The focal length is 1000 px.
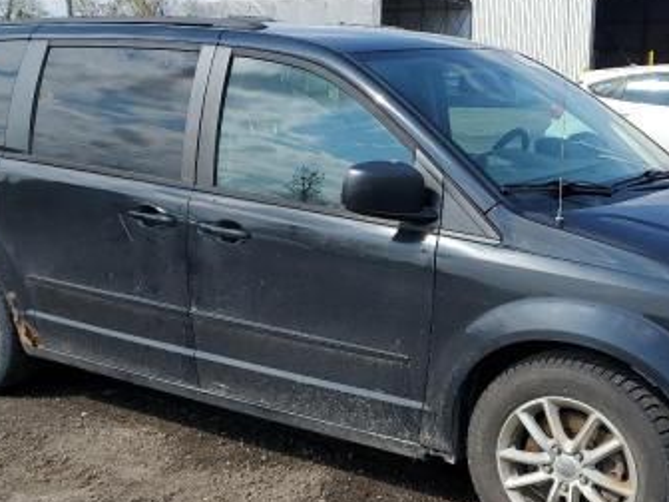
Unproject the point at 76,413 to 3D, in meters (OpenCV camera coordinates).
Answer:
(-1.26, 0.79, 4.93)

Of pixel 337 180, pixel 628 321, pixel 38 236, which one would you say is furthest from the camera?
pixel 38 236

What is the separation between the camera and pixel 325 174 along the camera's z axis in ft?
12.4

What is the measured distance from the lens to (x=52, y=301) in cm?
465

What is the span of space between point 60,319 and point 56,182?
63 cm

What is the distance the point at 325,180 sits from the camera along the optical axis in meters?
3.78

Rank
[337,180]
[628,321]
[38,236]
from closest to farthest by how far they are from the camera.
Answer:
[628,321] < [337,180] < [38,236]

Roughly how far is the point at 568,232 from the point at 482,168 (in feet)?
1.43

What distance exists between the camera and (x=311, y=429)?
12.8 feet

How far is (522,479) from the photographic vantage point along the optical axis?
11.1 ft

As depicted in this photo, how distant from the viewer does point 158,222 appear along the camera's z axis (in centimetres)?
415

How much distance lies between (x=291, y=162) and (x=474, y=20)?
1660 inches

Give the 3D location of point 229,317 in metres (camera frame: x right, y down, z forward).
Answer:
(-0.41, 0.27, 4.01)

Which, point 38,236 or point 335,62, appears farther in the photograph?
point 38,236

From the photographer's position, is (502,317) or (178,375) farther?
(178,375)

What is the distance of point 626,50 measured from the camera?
4843 cm

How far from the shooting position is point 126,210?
13.9 feet

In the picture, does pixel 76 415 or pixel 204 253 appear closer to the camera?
pixel 204 253

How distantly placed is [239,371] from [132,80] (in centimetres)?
134

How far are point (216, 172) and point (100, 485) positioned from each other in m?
1.37

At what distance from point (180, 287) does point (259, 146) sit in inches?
26.5

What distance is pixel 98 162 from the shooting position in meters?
4.42

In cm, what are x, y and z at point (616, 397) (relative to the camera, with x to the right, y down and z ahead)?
(90, 47, 314)
